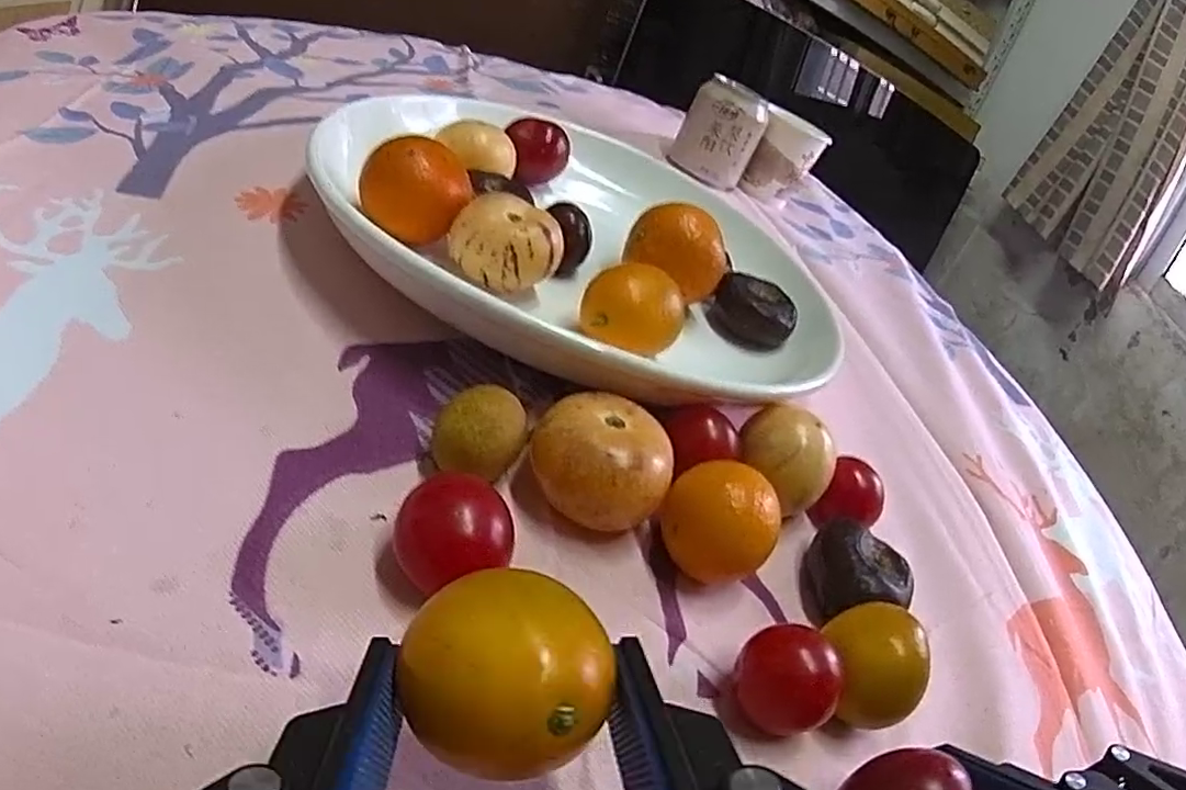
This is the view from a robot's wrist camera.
Input: Width across the yellow-orange tomato, please. Use inches. Number only.
Output: 1.4
Input: Can you see whether the yellow-orange tomato or the white oval plate is farther from the camera?
Output: white oval plate
